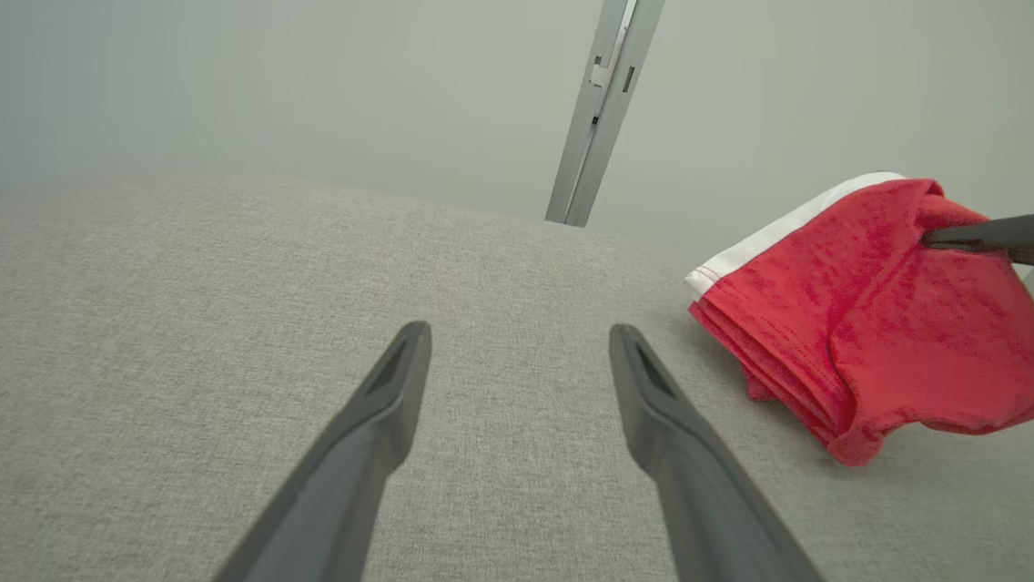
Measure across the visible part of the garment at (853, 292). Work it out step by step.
Physical size ≈ 14.8 cm
Opposite edges: (803, 206), (932, 426)
Size in the image = √((932 − 803)² + (426 − 206)²) = 255 px
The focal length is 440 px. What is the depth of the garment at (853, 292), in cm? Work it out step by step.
Distance = focal length × physical size / size in the image = 440 × 14.8 / 255 = 25.5 cm
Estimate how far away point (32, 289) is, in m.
0.235
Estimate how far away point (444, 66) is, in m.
0.631
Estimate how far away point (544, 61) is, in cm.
63.0
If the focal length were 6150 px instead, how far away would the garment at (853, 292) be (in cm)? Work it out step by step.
Distance = focal length × physical size / size in the image = 6150 × 14.8 / 255 = 356.9 cm
